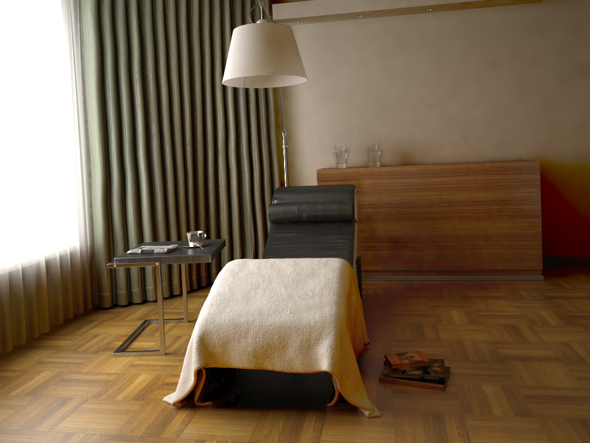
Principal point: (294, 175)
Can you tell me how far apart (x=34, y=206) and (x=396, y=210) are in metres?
2.52

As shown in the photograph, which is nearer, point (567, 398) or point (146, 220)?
point (567, 398)

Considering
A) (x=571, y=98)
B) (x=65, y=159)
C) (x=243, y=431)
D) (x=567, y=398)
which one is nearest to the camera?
(x=243, y=431)

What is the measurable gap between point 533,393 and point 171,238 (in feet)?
8.49

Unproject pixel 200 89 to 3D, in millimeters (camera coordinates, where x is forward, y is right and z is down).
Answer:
(3959, -737, -668)

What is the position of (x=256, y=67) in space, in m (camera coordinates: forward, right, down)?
(2.47, -0.19, -0.52)

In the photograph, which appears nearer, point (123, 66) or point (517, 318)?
point (517, 318)

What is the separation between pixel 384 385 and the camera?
2220mm

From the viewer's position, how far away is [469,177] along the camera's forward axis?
12.7 feet

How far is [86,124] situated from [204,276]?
57.1 inches

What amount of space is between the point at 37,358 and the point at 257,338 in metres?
1.45

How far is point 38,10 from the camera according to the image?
309 cm

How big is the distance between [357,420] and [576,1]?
3.76 meters

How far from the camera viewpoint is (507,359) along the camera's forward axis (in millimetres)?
2431

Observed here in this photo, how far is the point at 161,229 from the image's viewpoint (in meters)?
3.73

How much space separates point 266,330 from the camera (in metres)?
2.02

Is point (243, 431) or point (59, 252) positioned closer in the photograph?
point (243, 431)

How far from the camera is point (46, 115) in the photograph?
10.2ft

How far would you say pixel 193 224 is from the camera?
3931 mm

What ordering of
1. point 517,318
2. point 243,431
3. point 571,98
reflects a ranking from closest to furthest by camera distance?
point 243,431 < point 517,318 < point 571,98

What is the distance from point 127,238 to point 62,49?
1354 mm

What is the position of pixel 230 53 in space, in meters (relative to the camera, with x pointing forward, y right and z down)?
(2.58, -0.33, -0.62)

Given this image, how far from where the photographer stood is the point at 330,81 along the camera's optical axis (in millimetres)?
4456
